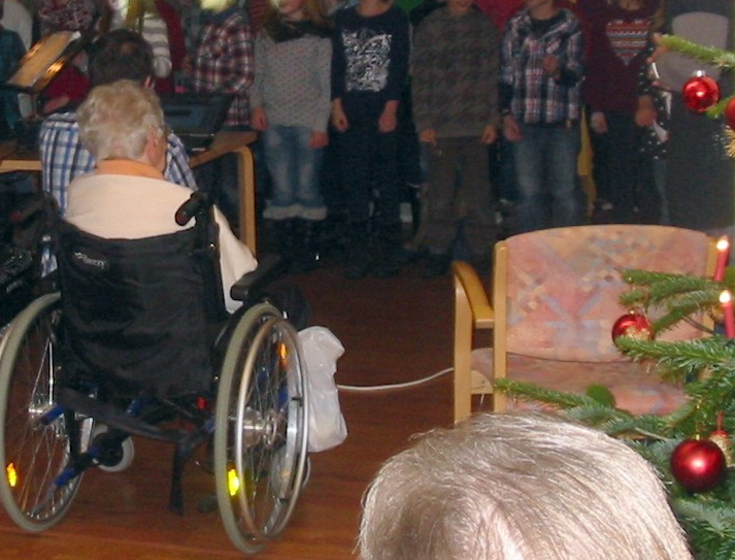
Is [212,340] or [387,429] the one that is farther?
[387,429]

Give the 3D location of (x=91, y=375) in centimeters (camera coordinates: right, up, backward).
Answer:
(-66, -23, -342)

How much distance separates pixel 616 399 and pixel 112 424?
3.81 feet

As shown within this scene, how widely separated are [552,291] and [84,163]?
1.49 metres

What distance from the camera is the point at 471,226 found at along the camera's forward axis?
635 cm

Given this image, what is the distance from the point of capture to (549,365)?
3.45 metres

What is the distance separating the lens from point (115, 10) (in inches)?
253

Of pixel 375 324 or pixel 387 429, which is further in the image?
pixel 375 324

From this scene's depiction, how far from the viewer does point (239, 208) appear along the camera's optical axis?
5.81m

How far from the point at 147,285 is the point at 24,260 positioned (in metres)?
2.08

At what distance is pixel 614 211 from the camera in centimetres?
651

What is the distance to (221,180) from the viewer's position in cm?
586

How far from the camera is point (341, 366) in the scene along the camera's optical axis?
4.99 meters

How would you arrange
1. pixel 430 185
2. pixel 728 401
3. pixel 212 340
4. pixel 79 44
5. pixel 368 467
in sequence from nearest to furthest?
pixel 728 401 < pixel 212 340 < pixel 368 467 < pixel 79 44 < pixel 430 185

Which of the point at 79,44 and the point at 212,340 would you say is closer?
the point at 212,340

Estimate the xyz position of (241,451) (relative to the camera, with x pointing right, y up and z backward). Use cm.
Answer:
(-29, -39, -328)

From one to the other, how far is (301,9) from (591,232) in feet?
11.2

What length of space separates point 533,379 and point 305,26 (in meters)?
3.41

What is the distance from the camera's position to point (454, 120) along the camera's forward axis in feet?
20.3

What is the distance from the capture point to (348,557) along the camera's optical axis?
3.46 m

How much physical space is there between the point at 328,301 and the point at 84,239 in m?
2.64

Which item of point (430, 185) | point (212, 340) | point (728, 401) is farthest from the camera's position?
point (430, 185)

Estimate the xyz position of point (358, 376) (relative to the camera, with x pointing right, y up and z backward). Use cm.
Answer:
(-3, -32, -487)
